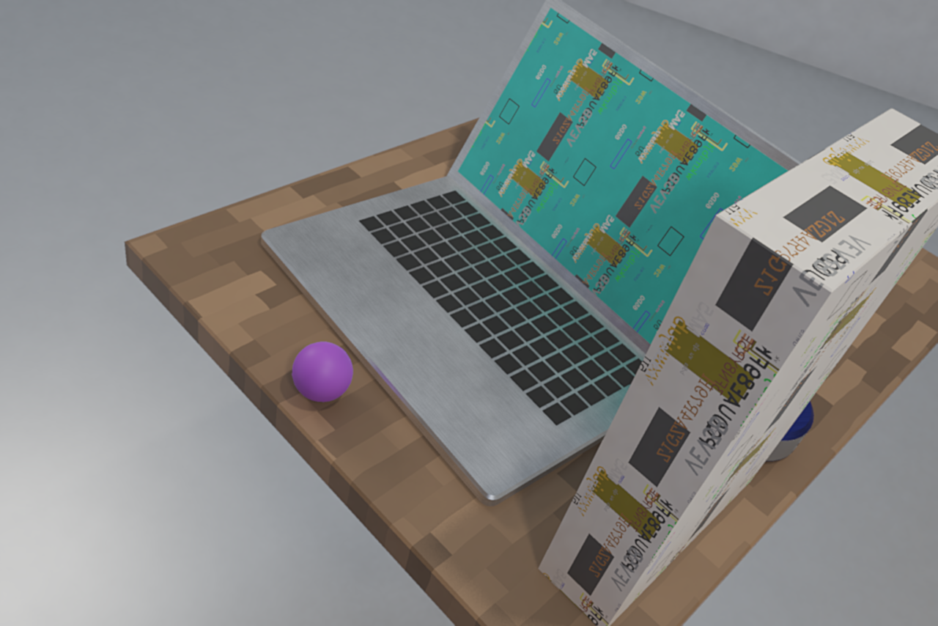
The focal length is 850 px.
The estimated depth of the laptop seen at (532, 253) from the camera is 30.4 inches.
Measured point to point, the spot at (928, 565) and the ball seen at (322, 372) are 55.7 inches apart.
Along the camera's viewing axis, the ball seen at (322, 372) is 23.1 inches out.
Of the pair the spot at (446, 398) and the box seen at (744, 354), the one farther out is the spot at (446, 398).
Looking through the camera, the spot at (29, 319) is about 60.8 inches away.
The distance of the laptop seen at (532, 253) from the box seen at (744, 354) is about 16.1 inches.
